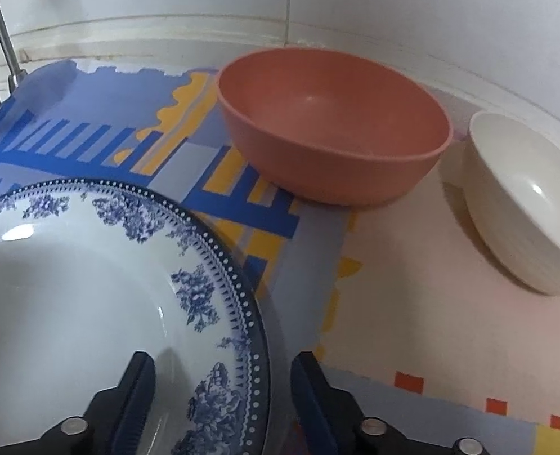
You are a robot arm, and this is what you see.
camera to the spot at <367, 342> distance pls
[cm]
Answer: 13.9 centimeters
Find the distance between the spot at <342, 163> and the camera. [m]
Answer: 0.138 meters
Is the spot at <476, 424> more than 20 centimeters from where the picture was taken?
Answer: No
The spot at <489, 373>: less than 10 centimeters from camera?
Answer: No
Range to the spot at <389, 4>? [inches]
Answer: 8.4 inches
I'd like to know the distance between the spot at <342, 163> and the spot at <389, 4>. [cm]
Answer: 17.2 centimeters
